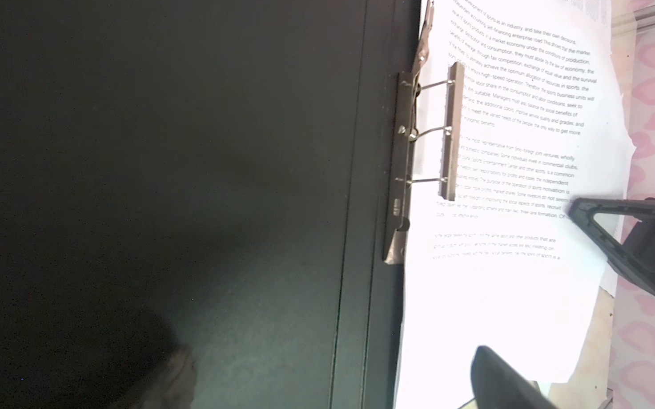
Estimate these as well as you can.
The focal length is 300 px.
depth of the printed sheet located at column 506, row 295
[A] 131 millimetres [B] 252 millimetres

B

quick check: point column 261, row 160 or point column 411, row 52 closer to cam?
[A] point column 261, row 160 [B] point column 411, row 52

A

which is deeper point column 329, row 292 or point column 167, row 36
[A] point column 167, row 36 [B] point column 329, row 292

B

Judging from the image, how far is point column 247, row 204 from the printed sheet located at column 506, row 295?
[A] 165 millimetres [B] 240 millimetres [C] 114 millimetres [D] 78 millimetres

B

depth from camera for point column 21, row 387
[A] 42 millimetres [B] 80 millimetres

B

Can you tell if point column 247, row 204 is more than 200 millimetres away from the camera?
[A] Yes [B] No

B

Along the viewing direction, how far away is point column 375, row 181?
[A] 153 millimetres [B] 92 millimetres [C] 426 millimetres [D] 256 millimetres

A

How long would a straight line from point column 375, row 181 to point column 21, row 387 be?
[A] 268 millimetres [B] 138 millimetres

B

